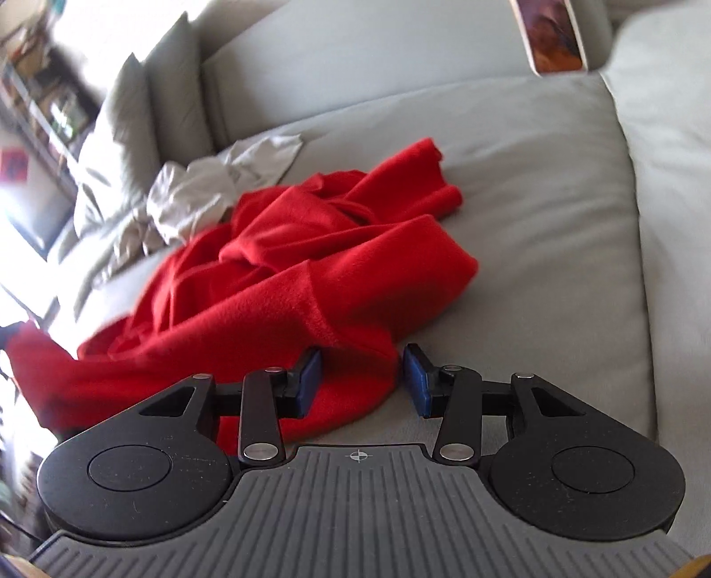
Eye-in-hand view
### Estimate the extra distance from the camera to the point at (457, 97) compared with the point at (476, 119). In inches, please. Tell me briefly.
Roughly 2.2 inches farther from the camera.

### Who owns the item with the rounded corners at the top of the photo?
The photo can't show who owns it, so I can't tell.

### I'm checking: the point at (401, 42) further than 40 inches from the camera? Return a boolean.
false

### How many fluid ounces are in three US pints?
48 fluid ounces

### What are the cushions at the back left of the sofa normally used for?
They are normally used to support or cushion someone sitting or lying down.

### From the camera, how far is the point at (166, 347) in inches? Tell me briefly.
5.7 inches or so.

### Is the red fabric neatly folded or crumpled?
Crumpled

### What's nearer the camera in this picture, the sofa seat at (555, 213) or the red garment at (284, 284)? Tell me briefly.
The red garment.

